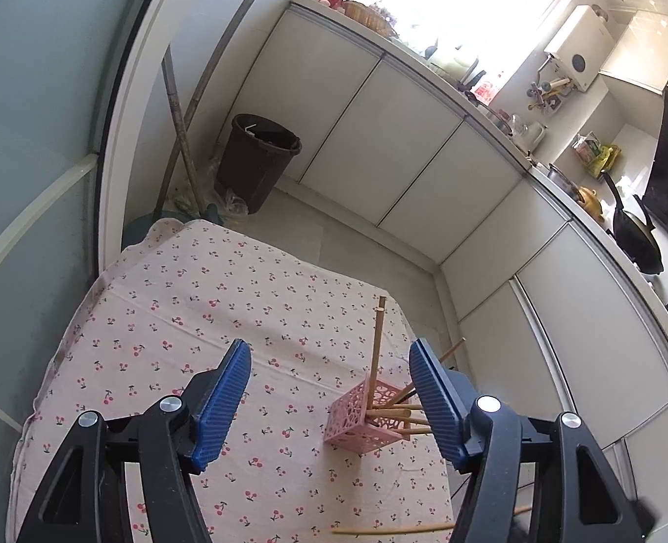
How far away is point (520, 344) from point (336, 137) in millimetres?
1014

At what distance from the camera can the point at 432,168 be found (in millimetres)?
1159

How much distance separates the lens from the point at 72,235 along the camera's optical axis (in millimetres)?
259

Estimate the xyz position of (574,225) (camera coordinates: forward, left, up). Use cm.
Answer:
(80.9, -84.5, 16.1)

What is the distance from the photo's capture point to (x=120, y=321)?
1.065 feet

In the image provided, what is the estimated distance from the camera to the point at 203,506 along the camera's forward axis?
9.22 inches

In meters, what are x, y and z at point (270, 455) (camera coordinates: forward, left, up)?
(0.324, 0.079, -0.232)

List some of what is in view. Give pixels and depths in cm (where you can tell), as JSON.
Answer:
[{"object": "pink lattice holder", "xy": [365, 417], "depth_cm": 32.6}, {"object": "dark waste bin", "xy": [259, 160], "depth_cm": 88.4}, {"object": "cherry-print tablecloth", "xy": [215, 323], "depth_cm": 41.3}, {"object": "glass door", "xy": [13, 170]}]

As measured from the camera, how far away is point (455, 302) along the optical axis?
126.5 centimetres

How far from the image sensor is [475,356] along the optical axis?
1030mm

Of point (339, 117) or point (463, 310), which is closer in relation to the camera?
point (339, 117)

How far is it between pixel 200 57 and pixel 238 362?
2.382 feet

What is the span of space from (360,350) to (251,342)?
0.657 ft

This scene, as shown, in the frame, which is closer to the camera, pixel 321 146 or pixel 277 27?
pixel 277 27

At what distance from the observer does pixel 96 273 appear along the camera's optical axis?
0.345 metres

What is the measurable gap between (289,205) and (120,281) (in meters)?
0.951

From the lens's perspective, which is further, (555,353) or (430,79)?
(430,79)

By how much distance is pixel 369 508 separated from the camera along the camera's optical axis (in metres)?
0.327
